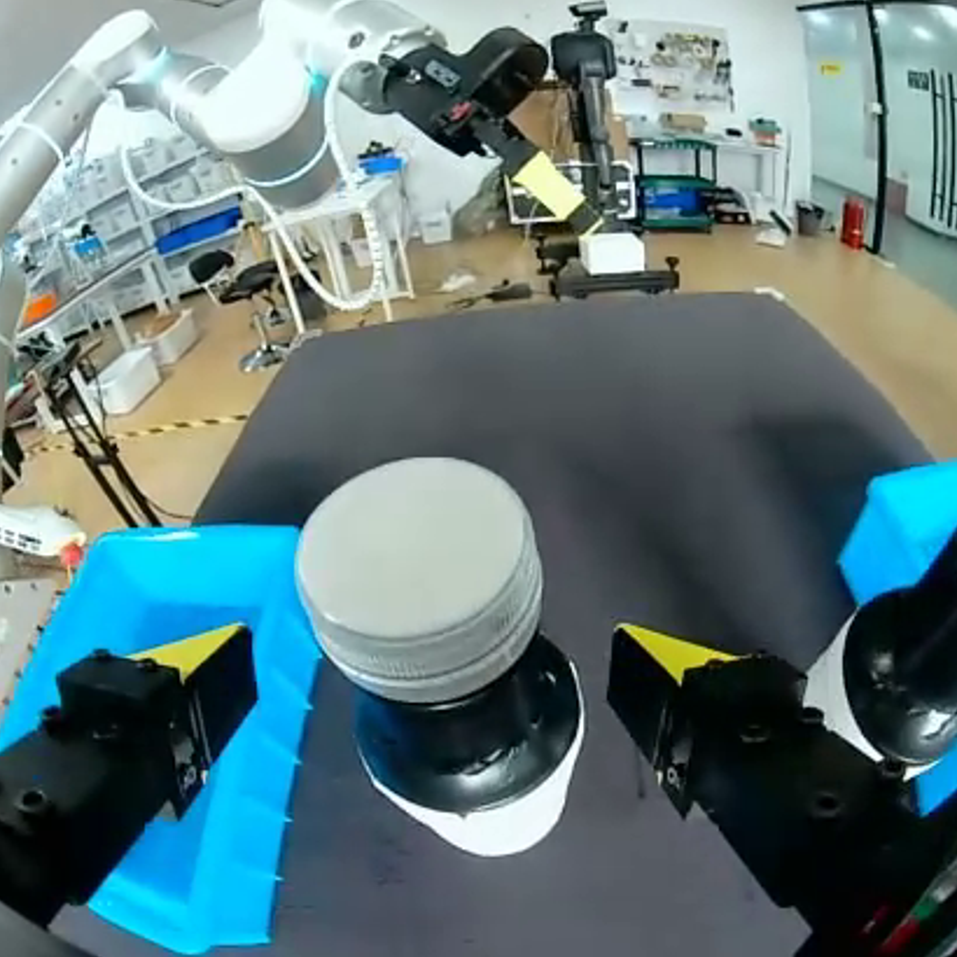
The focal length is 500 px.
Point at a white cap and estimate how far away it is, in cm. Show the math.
Position in the image: (421, 575)
Endpoints: (306, 609), (535, 552)
Span in pixels = sqrt((535 - 306)^2 + (609 - 552)^2) = 236 px
True span ≈ 3.5 cm
Depth = focal length * true span / span in pixels = 500 * 3.5 / 236 = 7.4 cm
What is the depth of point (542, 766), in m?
0.095
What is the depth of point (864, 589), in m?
0.216
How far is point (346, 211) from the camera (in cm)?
181.5
